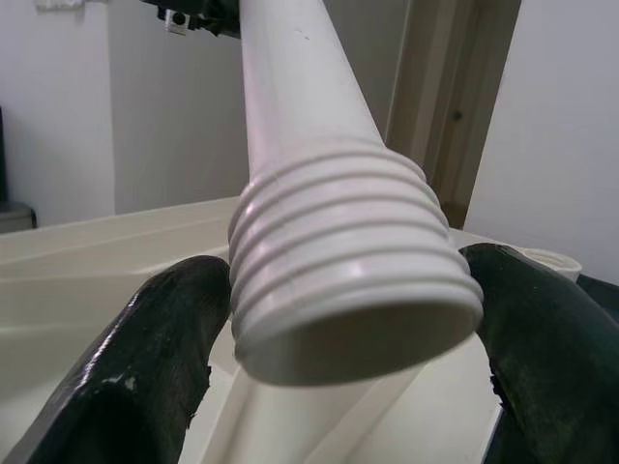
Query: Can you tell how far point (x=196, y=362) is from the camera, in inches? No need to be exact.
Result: 3 in.
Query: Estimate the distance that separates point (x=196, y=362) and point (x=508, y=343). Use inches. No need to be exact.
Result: 2 in.
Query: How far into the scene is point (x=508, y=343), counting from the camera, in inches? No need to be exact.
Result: 3 in.
